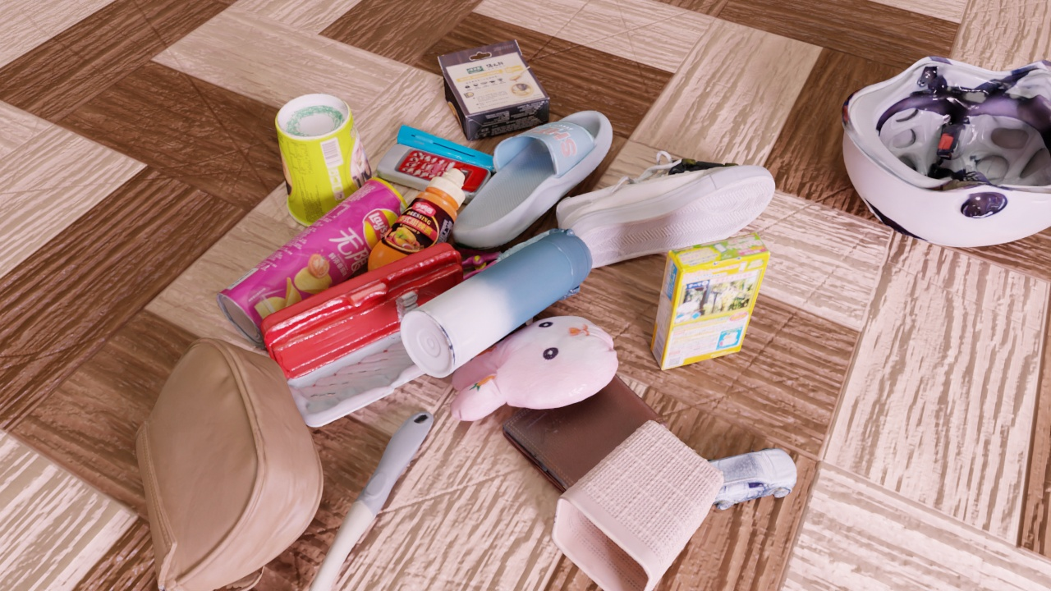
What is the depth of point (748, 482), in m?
0.639
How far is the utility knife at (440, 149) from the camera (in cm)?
93.5
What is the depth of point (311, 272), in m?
0.751
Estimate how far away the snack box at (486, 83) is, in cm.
98.7
